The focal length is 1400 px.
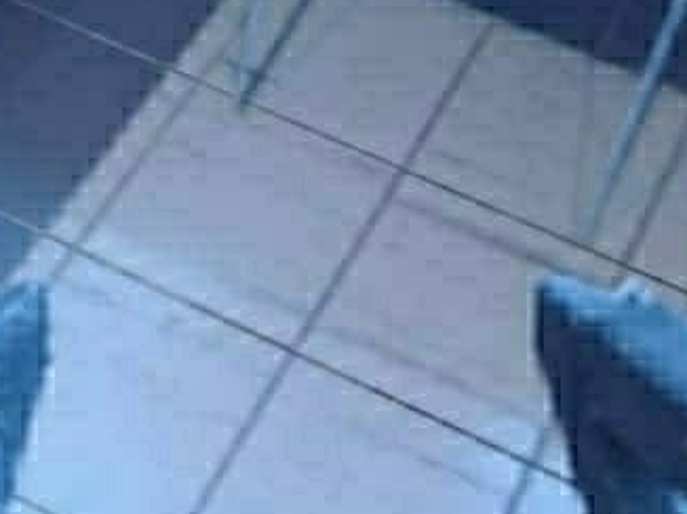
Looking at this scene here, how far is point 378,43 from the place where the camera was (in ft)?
5.453

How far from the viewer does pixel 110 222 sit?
4.952ft

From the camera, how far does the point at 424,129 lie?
1.603 m

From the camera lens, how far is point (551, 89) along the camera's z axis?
1.645 meters

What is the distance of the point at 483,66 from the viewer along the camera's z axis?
1.655m

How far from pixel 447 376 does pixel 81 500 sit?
39.3 centimetres

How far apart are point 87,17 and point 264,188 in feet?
1.037

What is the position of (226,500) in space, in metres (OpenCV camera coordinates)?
(-0.115, 0.239, 1.359)

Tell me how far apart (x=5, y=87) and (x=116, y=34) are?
147mm

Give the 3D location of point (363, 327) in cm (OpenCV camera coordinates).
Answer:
(2.1, 7.4, 146.7)

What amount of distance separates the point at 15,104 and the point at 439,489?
649 millimetres

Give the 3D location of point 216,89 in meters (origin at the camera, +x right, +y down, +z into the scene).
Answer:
(-0.148, -0.195, 1.611)

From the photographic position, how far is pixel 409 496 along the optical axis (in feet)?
4.514

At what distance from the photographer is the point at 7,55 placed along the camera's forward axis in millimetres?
1610

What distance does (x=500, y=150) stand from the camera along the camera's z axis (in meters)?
1.595

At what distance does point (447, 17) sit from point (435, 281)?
36.8cm

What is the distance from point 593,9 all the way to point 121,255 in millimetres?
661

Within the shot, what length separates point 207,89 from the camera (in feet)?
5.282
